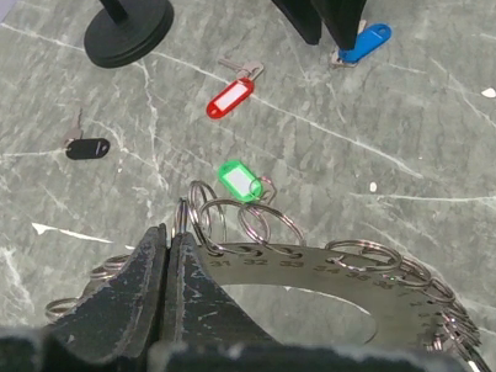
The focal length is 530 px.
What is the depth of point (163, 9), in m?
0.58
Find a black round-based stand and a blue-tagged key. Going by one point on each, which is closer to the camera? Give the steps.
Black round-based stand: pixel (118, 41), depth ≈ 58.1 cm
Blue-tagged key: pixel (372, 37), depth ≈ 44.5 cm
Depths: 44.5 < 58.1
Answer: blue-tagged key
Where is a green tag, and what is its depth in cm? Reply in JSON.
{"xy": [238, 179], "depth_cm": 42.4}
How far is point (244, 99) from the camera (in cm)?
47.2
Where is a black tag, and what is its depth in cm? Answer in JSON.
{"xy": [83, 148], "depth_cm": 52.5}
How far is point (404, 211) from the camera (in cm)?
35.6
